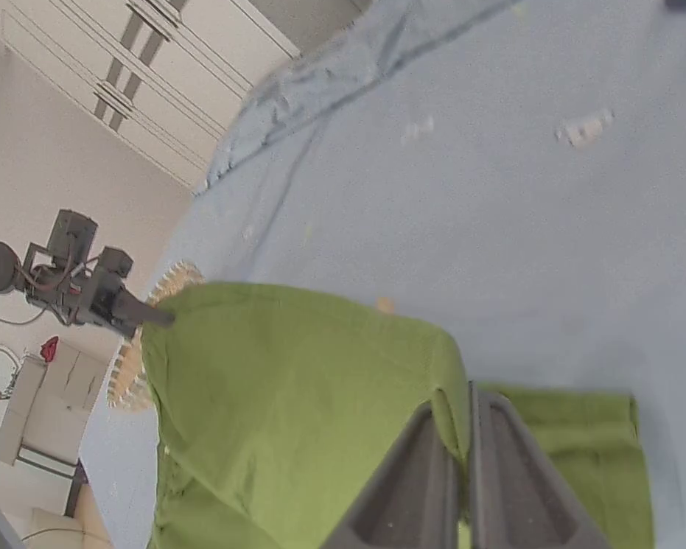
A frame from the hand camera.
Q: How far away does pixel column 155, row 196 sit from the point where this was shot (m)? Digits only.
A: 2.559
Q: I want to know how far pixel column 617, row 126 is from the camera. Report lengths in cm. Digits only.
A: 22.2
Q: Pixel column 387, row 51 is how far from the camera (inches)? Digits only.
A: 23.7
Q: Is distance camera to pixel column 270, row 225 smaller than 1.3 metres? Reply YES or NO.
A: YES
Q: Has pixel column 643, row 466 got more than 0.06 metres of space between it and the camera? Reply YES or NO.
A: YES
